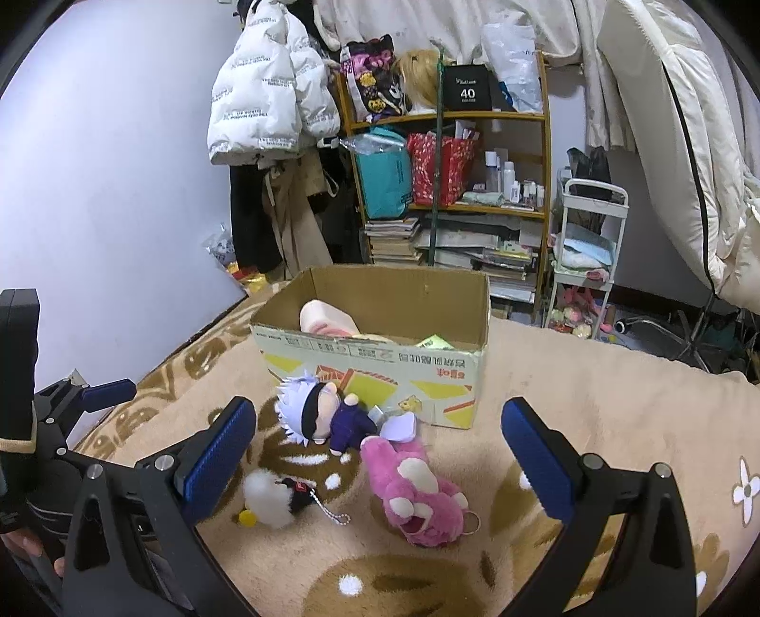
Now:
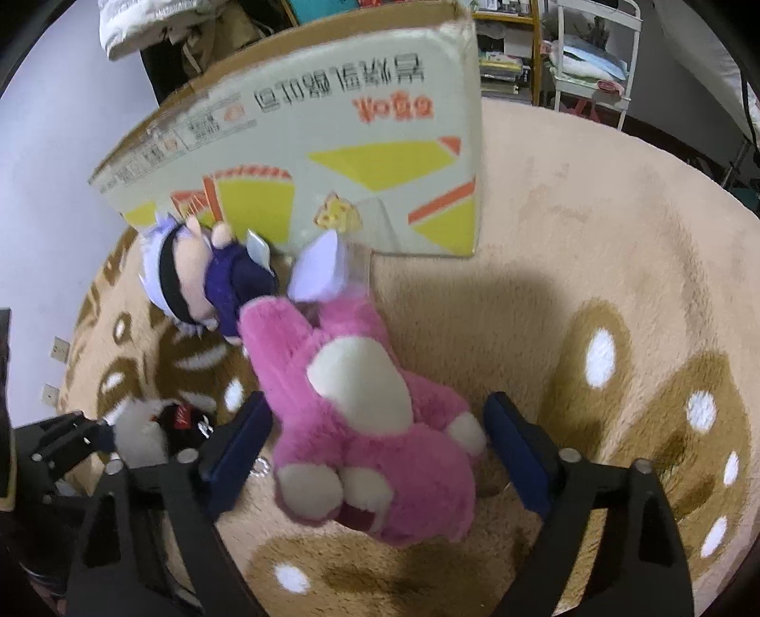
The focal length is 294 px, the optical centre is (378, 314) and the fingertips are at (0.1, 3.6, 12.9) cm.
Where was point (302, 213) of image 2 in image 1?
[394, 399]
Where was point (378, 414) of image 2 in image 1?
[426, 486]
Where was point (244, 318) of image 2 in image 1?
[366, 443]
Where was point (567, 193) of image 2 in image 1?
[527, 393]
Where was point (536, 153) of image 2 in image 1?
[514, 370]
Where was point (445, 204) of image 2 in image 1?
[460, 407]
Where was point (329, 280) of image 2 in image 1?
[410, 434]
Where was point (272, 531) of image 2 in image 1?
[344, 556]
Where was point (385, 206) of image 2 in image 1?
[435, 404]
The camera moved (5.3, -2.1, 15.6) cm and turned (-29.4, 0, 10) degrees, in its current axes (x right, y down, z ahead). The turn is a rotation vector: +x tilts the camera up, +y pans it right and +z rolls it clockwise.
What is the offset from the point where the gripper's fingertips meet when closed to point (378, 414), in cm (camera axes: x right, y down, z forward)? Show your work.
In image 1: (426, 486)
Lens distortion: too large to triangulate
Estimated depth ≈ 9.2 cm
Right of the camera ≈ 0.0 cm
Down from the camera ≈ 3.3 cm
Offset = (right, down, depth) − fingertips = (0.0, 3.3, 9.2) − (0.1, 3.6, 12.9) = (-0.1, -0.3, -3.7) cm
Between the fingers? maybe
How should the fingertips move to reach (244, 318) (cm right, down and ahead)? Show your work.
In image 1: (366, 443)
Lens distortion: too large to triangulate
Estimated depth ≈ 11.4 cm
Right of the camera ≈ -5.6 cm
Down from the camera ≈ 0.2 cm
Offset = (right, down, depth) − fingertips = (-5.6, 0.2, 11.4) − (0.1, 3.6, 12.9) = (-5.7, -3.4, -1.5) cm
Between the fingers? no
